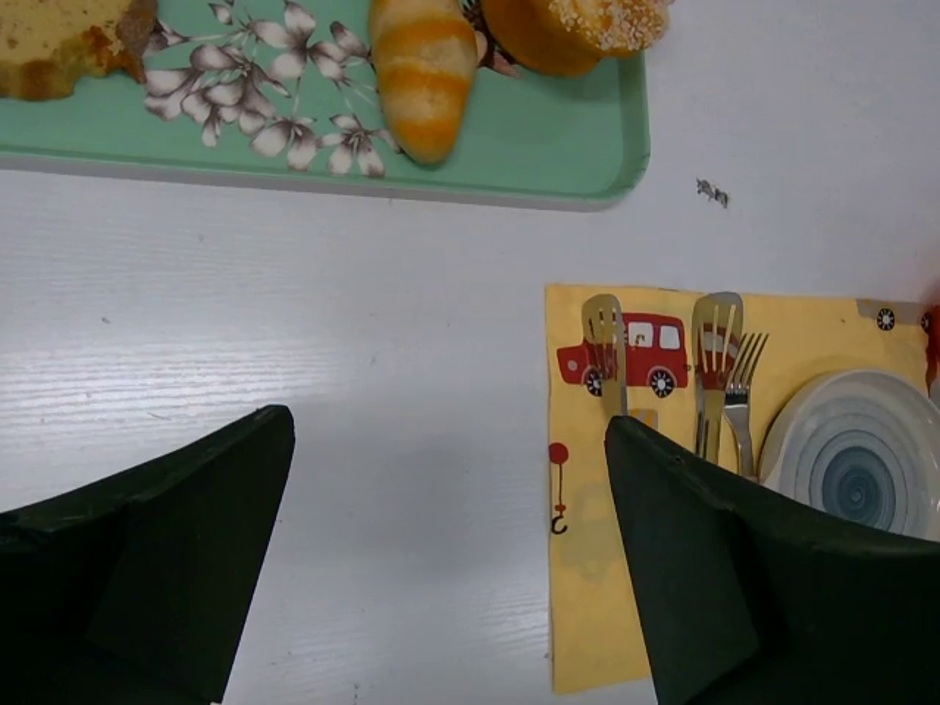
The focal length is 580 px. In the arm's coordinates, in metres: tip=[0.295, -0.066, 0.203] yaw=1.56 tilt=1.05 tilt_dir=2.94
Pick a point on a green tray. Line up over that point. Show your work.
Green tray: pixel (223, 109)
Spot straight below the gripper: (357, 430)
Offset right in the image ≈ -0.081 m
Offset up in the image ≈ 0.176 m
Image right, in the arm's axes = (cos(yaw), sin(yaw)) = (cos(1.56), sin(1.56)) = (0.011, 1.000)
Image up, in the arm's axes = (-sin(yaw), cos(yaw)) = (-1.000, 0.011)
Move = offset right × image right + offset up × image up = -0.081 × (0.011, 1.000) + 0.176 × (-1.000, 0.011) = (-0.177, -0.079) m
Target = tip + move = (0.295, -0.066) + (-0.177, -0.079) = (0.118, -0.145) m
Length of the move = √((-0.177)² + (-0.079)²) = 0.194 m
Already lined up (within 0.02 m)? 0.194 ≥ 0.02, so no
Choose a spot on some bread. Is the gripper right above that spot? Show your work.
Bread: pixel (422, 37)
Spot straight below the gripper: (357, 430)
Offset right in the image ≈ 0.022 m
Offset up in the image ≈ 0.216 m
Image right, in the arm's axes = (cos(yaw), sin(yaw)) = (cos(1.56), sin(1.56)) = (0.011, 1.000)
Image up, in the arm's axes = (-sin(yaw), cos(yaw)) = (-1.000, 0.011)
Move = offset right × image right + offset up × image up = 0.022 × (0.011, 1.000) + 0.216 × (-1.000, 0.011) = (-0.216, 0.024) m
Target = tip + move = (0.295, -0.066) + (-0.216, 0.024) = (0.079, -0.042) m
Length of the move = √((-0.216)² + 0.024²) = 0.217 m
Lined up (within 0.02 m)? 0.217 ≥ 0.02, so no
